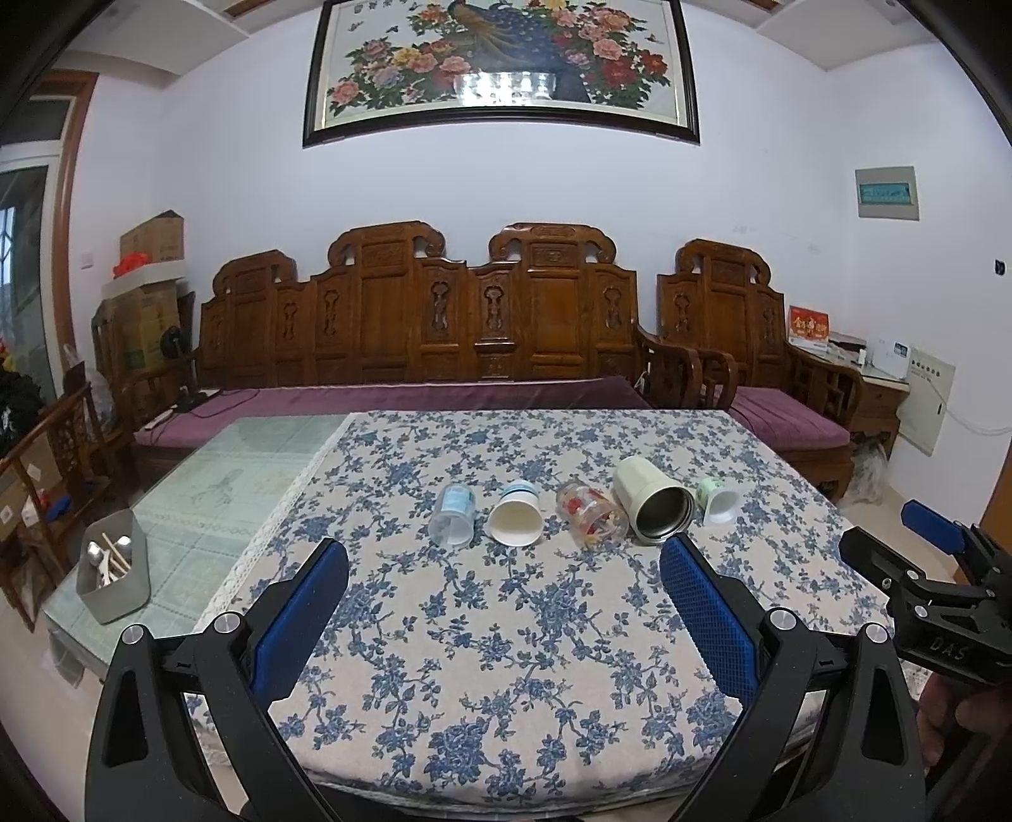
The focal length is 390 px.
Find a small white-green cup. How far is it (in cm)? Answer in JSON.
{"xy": [716, 501], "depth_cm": 51.1}
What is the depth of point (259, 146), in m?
1.24
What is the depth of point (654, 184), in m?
1.36
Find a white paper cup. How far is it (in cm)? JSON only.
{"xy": [516, 520], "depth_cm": 49.2}
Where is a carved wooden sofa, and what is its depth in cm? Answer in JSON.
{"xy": [481, 342], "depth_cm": 153.9}
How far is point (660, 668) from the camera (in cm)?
31.3
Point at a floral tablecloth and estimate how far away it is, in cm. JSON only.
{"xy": [506, 645], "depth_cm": 35.3}
